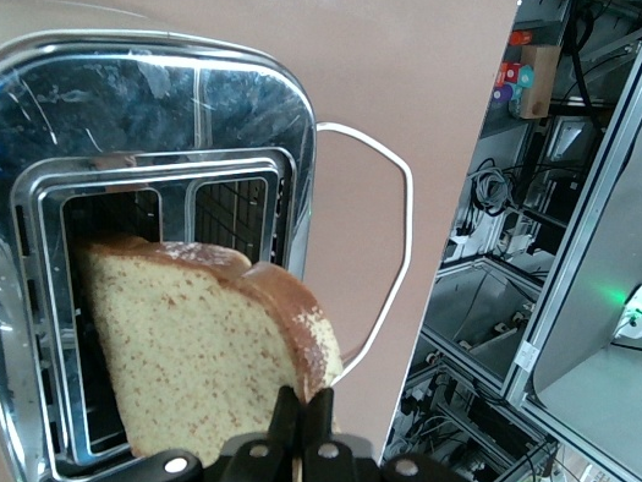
hey which is further back, the spot at (341, 138) or the bread at pixel (197, 357)

It would be the spot at (341, 138).

how much behind the spot at (87, 44) is the spot at (363, 427)
(in inches)

24.6 inches farther.

From this vantage point, how far off is the spot at (147, 268)? (in inches)

Approximately 6.4 inches.

Is the spot at (270, 396) in front of the spot at (121, 212), as seen from the camera?

Yes

How far away from the viewer does the spot at (47, 467) sit? (in inches)

The spot at (47, 467) sits about 9.0 inches away.

Say how far the bread at pixel (197, 357) is from the spot at (270, 396). (in inches)

Straight line: 1.2 inches.

